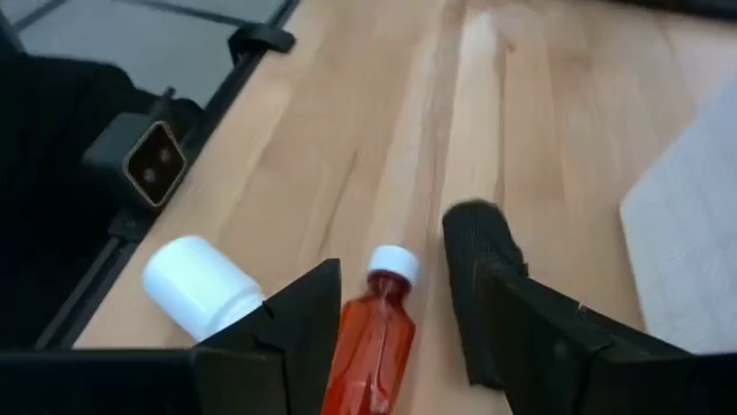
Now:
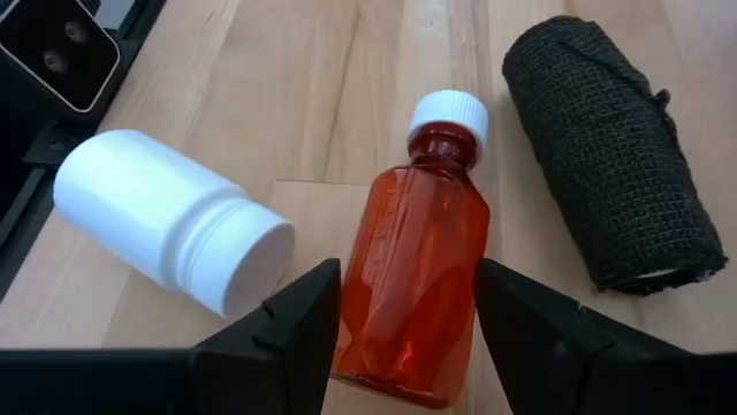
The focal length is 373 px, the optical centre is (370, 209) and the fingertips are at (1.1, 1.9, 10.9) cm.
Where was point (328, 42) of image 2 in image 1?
[331, 174]
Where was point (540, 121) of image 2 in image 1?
[454, 267]
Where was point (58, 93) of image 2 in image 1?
[146, 196]
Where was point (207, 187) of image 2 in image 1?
[240, 286]
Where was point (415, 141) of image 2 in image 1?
[371, 277]
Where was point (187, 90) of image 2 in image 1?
[228, 194]
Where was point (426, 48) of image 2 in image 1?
[397, 192]
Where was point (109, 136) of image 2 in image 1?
[185, 242]
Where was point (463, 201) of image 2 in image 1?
[397, 322]
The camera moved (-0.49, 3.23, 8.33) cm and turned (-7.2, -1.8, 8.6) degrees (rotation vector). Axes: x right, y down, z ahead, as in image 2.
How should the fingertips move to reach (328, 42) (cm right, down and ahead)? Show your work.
Match in image 1: (331, 174)
Lens distortion: small
Without the rotation = (331, 174) rotated by (7.2, 1.8, -8.6) degrees = (334, 132)
Disparity in y = 132 - 42 = 90 px
Pixels from centre = 132 - 209 = -77 px
Depth = (focal length × move down - pixels from centre × move ahead) / disparity = (373 × 3.23 - (-77) × 8.33) / 90 = (1204.79 - (-641.41)) / 90 = 1846.2 / 90 = 20.5 cm
Right of the camera = (x - centre x) × depth / focal length = (328 - 370) × 20.5 / 373 = -2.3 cm
Down from the camera = (y - centre y) × depth / focal length = (42 - 209) × 20.5 / 373 = -9.2 cm
From the fingertips = (right, down, depth) - fingertips = (-2.3, -9.2, 20.5) - (1.1, 1.9, 10.9) = (-3.4, -11.1, 9.6) cm
Is that point where the fingertips would close? no
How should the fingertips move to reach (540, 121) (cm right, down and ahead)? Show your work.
Match in image 1: (454, 267)
Lens distortion: small
Without the rotation = (454, 267) rotated by (7.2, 1.8, -8.6) degrees = (470, 206)
Disparity in y = 206 - 121 = 85 px
Pixels from centre = 206 - 209 = -3 px
Depth = (focal length × move down - pixels from centre × move ahead) / disparity = (373 × 3.23 - (-3) × 8.33) / 85 = (1204.79 - (-24.99)) / 85 = 1229.78 / 85 = 14.5 cm
Right of the camera = (x - centre x) × depth / focal length = (540 - 370) × 14.5 / 373 = 6.6 cm
Down from the camera = (y - centre y) × depth / focal length = (121 - 209) × 14.5 / 373 = -3.4 cm
From the fingertips = (right, down, depth) - fingertips = (6.6, -3.4, 14.5) - (1.1, 1.9, 10.9) = (5.5, -5.3, 3.6) cm
Is that point where the fingertips would close? no
